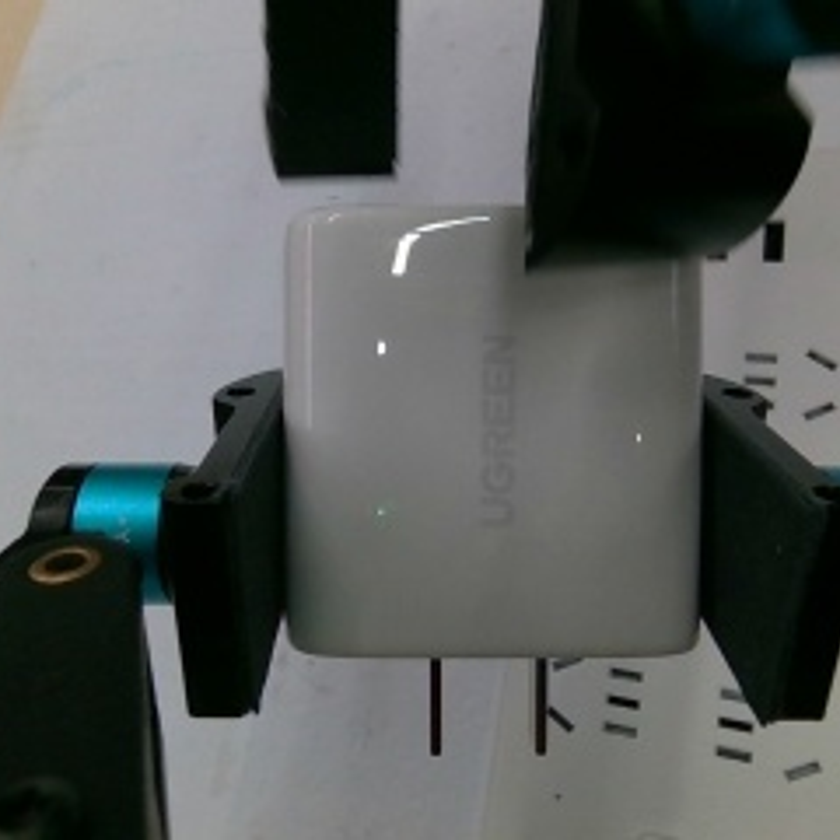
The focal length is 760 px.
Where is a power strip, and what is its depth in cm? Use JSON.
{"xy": [663, 768], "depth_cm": 17.5}
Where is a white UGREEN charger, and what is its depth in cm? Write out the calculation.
Position in the image: (491, 379)
Edge pixels: (491, 208), (491, 652)
Size in pixels = 652 - 208 = 444 px
Physical size ≈ 4.5 cm
Distance from the camera = focal length × physical size / size in pixels = 760 × 4.5 / 444 = 7.7 cm
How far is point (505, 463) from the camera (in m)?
0.076
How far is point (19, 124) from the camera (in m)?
0.357
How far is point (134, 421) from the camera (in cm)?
28.5
